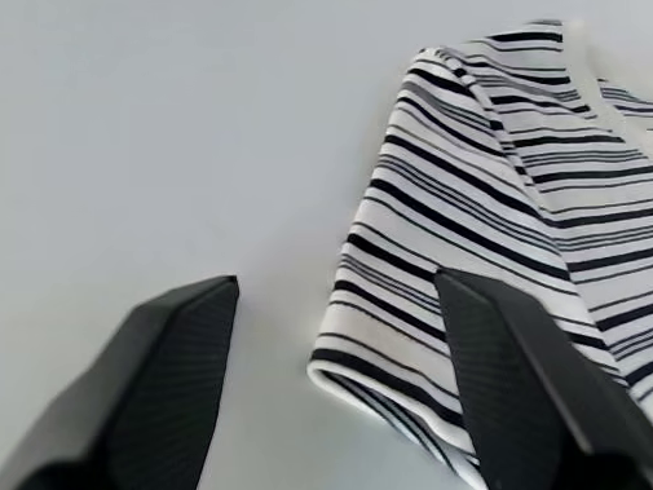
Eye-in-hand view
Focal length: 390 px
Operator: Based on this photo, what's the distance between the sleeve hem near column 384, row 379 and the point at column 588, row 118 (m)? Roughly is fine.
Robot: Approximately 0.18 meters
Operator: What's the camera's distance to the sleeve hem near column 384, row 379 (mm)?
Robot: Approximately 102 millimeters
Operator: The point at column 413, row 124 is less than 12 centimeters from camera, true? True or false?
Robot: False
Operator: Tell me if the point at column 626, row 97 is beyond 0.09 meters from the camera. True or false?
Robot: True
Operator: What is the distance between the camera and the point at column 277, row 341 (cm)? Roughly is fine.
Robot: Approximately 10 centimeters
